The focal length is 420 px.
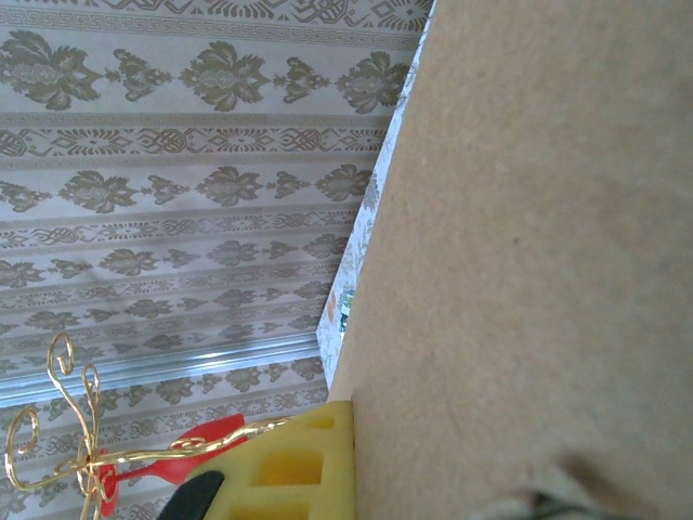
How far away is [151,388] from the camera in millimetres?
827

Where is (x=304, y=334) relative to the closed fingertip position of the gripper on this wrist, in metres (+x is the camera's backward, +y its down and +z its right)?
(-0.824, 0.126, -0.098)

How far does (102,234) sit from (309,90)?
0.997 feet

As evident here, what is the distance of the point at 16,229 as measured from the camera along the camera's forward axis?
457 millimetres

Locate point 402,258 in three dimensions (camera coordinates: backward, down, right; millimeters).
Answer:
(-81, 0, 10)

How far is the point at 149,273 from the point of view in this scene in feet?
1.942

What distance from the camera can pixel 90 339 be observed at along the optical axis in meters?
0.712

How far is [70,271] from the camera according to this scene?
543 mm

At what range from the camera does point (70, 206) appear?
44.7 centimetres

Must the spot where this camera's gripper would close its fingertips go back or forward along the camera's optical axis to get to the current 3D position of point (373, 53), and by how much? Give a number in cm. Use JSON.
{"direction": "forward", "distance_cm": 28.1}

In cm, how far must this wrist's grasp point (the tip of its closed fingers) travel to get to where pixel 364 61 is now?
35.7

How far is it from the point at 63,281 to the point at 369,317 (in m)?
0.604

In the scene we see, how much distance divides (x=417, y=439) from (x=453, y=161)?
4.5 centimetres

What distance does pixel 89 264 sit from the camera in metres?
0.541

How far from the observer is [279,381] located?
88.7cm

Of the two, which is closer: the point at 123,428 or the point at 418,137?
the point at 418,137

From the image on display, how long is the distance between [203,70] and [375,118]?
0.174 meters

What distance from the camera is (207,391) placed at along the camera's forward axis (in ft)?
2.778

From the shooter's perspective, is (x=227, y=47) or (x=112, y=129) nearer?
(x=227, y=47)

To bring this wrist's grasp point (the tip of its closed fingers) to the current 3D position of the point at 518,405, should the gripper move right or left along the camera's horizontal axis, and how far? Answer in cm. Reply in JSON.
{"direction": "right", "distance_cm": 1.9}

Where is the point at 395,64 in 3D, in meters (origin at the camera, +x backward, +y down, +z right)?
(-0.388, -0.180, 0.043)

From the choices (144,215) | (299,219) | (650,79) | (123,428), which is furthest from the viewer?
(123,428)

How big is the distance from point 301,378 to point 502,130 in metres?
0.891

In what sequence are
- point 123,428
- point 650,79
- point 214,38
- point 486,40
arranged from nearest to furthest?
point 650,79, point 486,40, point 214,38, point 123,428

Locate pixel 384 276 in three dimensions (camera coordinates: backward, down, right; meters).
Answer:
(-0.088, 0.004, 0.007)

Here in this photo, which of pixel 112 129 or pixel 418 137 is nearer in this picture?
pixel 418 137

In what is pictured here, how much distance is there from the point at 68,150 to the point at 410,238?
42.3 centimetres
